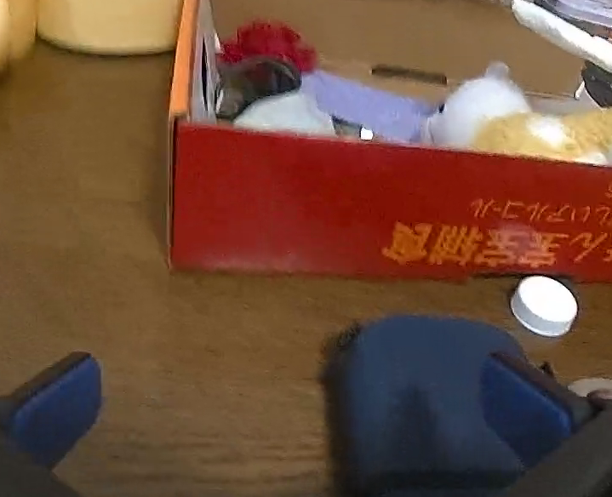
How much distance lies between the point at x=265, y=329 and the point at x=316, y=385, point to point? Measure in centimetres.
3.1 centimetres.
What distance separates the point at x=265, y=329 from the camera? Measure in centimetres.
24.3 centimetres.
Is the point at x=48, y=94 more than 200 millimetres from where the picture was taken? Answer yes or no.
Yes.
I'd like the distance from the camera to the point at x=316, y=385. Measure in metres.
0.226 metres.
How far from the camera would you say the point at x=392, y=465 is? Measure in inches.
6.9 inches.
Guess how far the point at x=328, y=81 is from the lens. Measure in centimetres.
39.6 centimetres.
